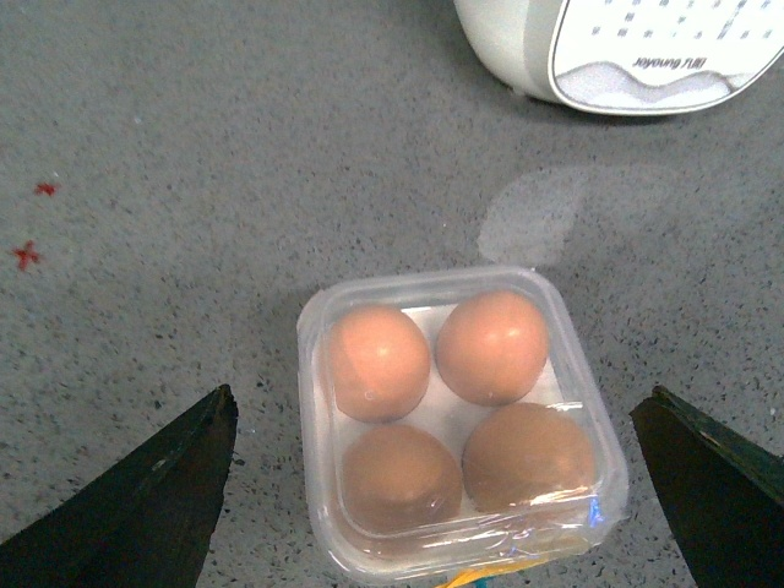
> Left or right: in which direction does the box @ x=518, y=535 need to move to be horizontally centred, with the camera kept still?
Left.
> In the image, to move the egg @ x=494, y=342 to the box @ x=518, y=535, is the direction down or up?
Down.
> Would a 6 centimeters gap between the fingers be too small for the egg? Reply YES or NO.
NO.
